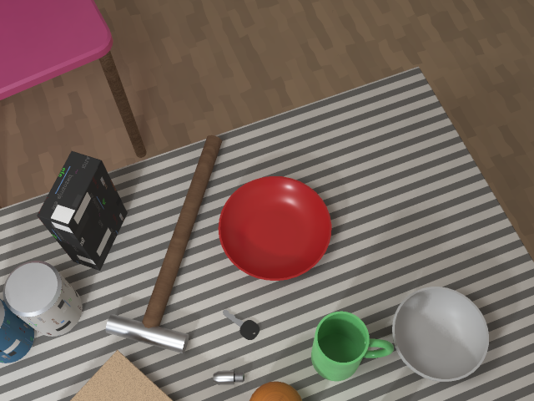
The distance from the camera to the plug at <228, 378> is 89.8 cm.
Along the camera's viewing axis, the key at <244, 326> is 94.2 cm out.
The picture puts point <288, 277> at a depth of 94.4 cm.
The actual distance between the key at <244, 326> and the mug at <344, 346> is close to 13.9 cm.
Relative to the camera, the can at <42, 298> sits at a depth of 85.2 cm.
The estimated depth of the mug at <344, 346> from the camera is 92.8 cm.
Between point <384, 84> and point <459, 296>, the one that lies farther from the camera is point <384, 84>.
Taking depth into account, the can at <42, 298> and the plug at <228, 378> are 25.9 cm apart.
